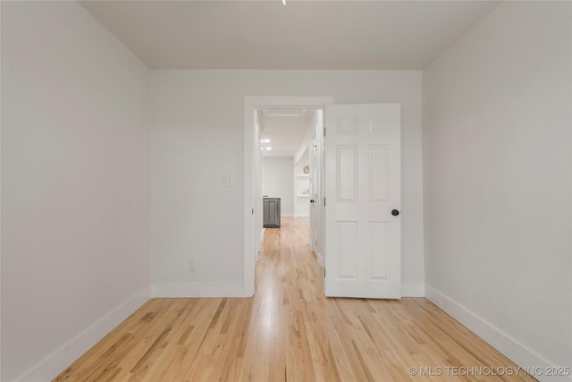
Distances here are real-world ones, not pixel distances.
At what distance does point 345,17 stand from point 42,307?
9.44ft

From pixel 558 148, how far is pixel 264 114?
3.87m

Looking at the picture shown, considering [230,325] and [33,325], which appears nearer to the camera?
[33,325]

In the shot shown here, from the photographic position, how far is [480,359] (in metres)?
1.81

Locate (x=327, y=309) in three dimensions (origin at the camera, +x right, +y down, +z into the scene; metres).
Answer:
(0.42, 1.18, 2.61)

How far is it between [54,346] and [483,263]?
3.14 metres

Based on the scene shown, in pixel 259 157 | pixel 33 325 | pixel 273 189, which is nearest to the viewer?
pixel 33 325

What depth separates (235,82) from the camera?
2.94m

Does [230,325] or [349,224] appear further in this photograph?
[349,224]

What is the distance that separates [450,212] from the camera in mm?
2498

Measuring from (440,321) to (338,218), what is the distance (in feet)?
4.30

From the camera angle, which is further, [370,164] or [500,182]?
[370,164]

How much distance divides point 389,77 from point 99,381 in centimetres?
365

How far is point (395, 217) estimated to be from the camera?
2832 millimetres

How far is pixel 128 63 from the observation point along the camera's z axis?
8.18 feet

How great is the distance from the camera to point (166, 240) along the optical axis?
2910 mm

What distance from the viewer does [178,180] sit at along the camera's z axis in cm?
292

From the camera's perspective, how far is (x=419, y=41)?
7.80ft

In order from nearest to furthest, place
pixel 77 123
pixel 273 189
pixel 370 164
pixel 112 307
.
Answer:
pixel 77 123 → pixel 112 307 → pixel 370 164 → pixel 273 189

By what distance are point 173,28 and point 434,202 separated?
2.97 metres

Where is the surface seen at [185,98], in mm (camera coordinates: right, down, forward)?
(-1132, -1037, 2928)

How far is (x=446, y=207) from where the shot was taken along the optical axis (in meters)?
2.56

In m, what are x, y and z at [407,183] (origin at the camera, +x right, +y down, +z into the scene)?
(1.38, -0.08, 2.95)
